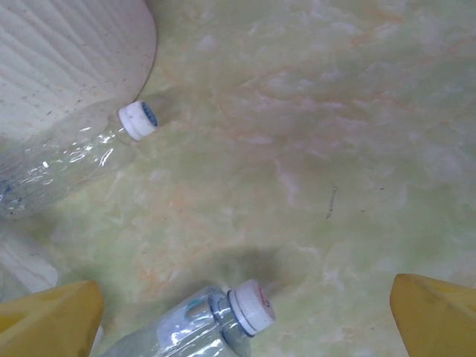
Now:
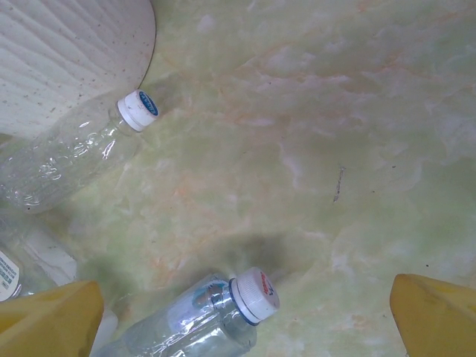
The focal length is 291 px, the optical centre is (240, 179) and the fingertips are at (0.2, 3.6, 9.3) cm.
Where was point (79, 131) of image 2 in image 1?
[77, 136]
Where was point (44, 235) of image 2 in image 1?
[24, 242]
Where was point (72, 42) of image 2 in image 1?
[78, 48]
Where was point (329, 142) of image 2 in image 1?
[324, 163]
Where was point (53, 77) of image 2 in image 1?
[55, 81]
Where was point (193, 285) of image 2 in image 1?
[189, 297]
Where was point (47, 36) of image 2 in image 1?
[55, 40]
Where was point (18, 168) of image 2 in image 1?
[6, 170]
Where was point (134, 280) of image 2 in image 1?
[122, 291]
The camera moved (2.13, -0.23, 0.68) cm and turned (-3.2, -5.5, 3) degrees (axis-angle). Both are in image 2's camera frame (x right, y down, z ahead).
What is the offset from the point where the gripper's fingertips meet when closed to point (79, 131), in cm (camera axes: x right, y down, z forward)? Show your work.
Same point in image 1: (77, 136)
Lens distortion: small
Corrected for the turn = (77, 136) rotated by (3.2, 5.5, -3) degrees = (108, 129)
Shift in x = 108 − 79 = 29 px
Pixels from centre = 108 − 240 = -132 px
Depth = (focal length × move right − pixels from centre × move ahead) / shift = (291 × 2.13 − (-132) × 0.68) / 29 = (619.83 − (-89.76)) / 29 = 709.59 / 29 = 24.5 cm
Right of the camera ≈ -13.7 cm
Down from the camera ≈ -4.1 cm
Offset = (right, down, depth) − fingertips = (-13.7, -4.1, 24.5) − (0.2, 3.6, 9.3) = (-13.9, -7.7, 15.2) cm
Would closing now pinch that exact spot? no
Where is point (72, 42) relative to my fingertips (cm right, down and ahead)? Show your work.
Same point in image 1: (78, 48)
Lens distortion: small
Corrected for the turn = (78, 48) rotated by (3.2, 5.5, -3) degrees = (103, 43)
Shift in x = 103 − 72 = 31 px
Pixels from centre = 103 − 240 = -137 px
Depth = (focal length × move right − pixels from centre × move ahead) / shift = (291 × 2.13 − (-137) × 0.68) / 31 = (619.83 − (-93.16)) / 31 = 712.99 / 31 = 23.0 cm
Right of the camera ≈ -13.5 cm
Down from the camera ≈ -10.9 cm
Offset = (right, down, depth) − fingertips = (-13.5, -10.9, 23.0) − (0.2, 3.6, 9.3) = (-13.7, -14.5, 13.7) cm
Would closing now pinch that exact spot? no
